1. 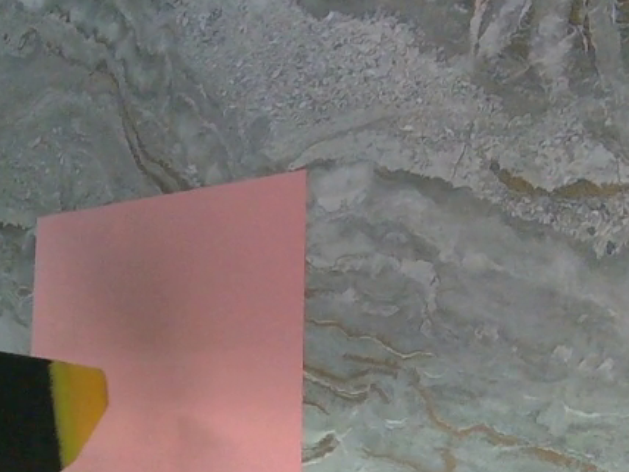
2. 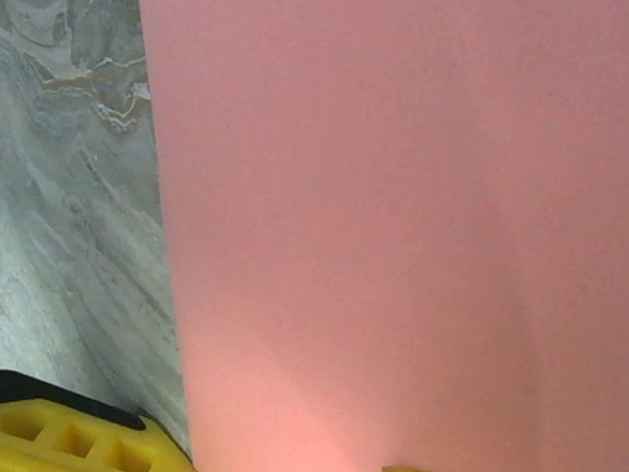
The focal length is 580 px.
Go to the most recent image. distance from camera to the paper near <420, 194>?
8.0 centimeters
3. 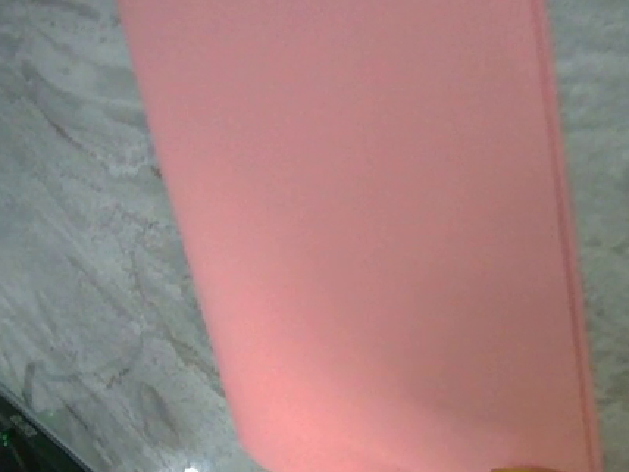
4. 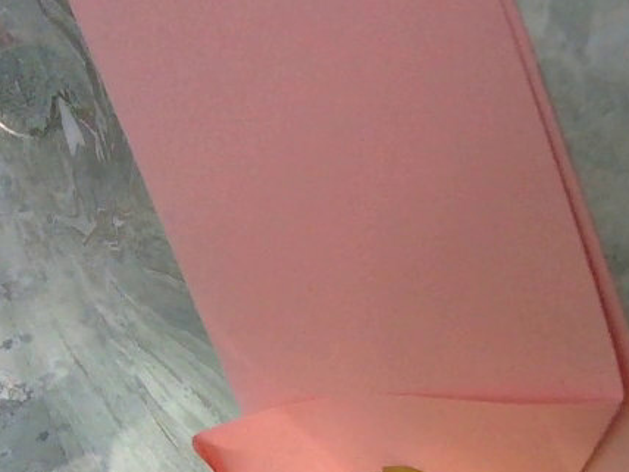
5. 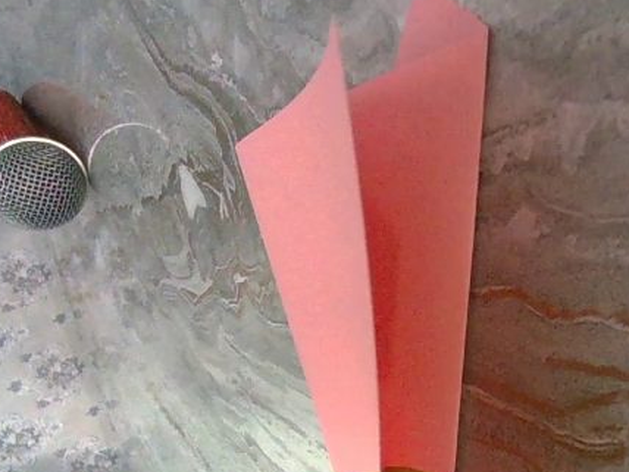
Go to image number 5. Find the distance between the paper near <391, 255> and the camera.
10.1 centimeters
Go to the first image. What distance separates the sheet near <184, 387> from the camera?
24.4 centimeters
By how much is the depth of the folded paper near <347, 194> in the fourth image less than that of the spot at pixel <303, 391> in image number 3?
5.6 centimeters
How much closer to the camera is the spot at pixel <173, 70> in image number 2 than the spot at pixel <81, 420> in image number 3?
18.9 centimeters
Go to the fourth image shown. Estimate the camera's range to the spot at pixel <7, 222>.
41.0 centimeters
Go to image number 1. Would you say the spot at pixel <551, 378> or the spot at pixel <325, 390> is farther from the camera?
the spot at pixel <325, 390>
